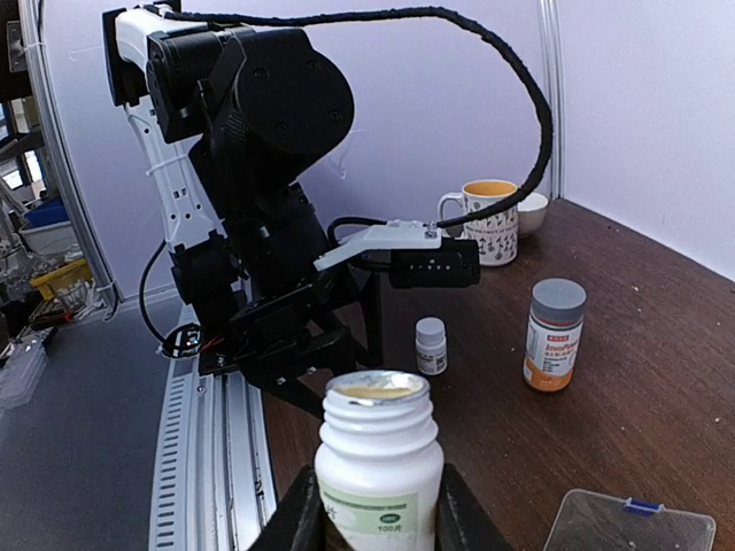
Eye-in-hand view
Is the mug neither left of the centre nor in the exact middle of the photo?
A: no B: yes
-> B
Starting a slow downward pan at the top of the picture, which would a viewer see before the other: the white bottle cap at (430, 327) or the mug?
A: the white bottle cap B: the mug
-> B
